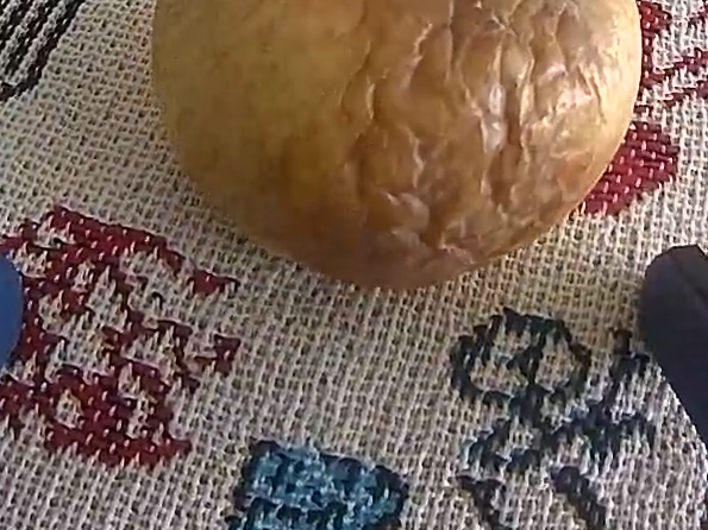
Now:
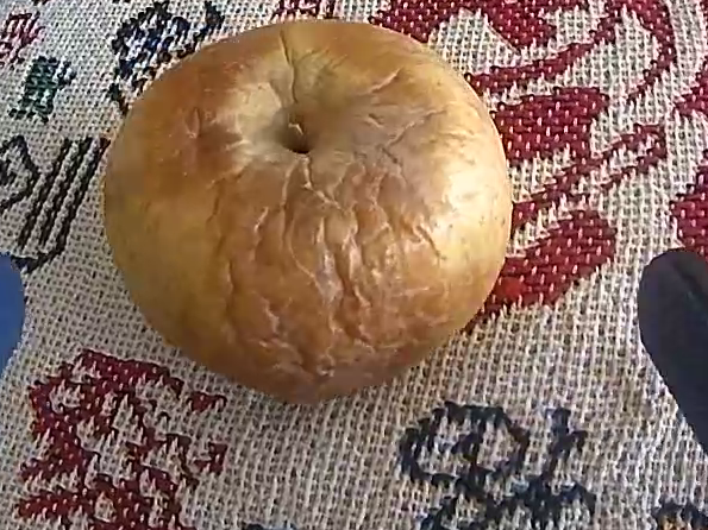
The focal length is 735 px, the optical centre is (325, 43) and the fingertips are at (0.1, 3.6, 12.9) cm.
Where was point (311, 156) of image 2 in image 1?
out of view
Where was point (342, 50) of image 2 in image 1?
out of view
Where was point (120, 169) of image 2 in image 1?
out of view
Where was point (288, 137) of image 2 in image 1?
out of view
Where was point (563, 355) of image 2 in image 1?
[626, 272]
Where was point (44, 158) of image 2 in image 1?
out of view
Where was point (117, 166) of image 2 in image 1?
out of view
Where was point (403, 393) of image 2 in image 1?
[458, 295]
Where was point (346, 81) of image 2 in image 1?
out of view
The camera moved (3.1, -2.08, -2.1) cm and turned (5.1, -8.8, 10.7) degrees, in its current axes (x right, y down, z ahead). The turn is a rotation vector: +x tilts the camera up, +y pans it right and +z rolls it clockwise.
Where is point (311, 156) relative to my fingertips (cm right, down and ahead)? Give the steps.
Match in image 1: out of view, so can't triangulate
Depth ≈ 10.3 cm
Right of the camera = (x - centre x) × depth / focal length = (311 - 325) × 10.3 / 735 = -0.2 cm
Down from the camera = (y - centre y) × depth / focal length = (156 - 43) × 10.3 / 735 = 1.6 cm
From the fingertips = (right, down, depth) - fingertips = (-0.2, 1.6, 10.3) - (0.1, 3.6, 12.9) = (-0.3, -2.0, -2.6) cm
Would the fingertips close on that exact spot? no
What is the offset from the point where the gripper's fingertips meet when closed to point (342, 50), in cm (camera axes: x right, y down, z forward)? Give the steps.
Match in image 1: out of view, so can't triangulate
Depth ≈ 11.6 cm
Right of the camera = (x - centre x) × depth / focal length = (342 - 325) × 11.6 / 735 = 0.3 cm
Down from the camera = (y - centre y) × depth / focal length = (50 - 43) × 11.6 / 735 = 0.1 cm
From the fingertips = (right, down, depth) - fingertips = (0.3, 0.1, 11.6) - (0.1, 3.6, 12.9) = (0.2, -3.5, -1.3) cm
Would the fingertips close on that exact spot? no
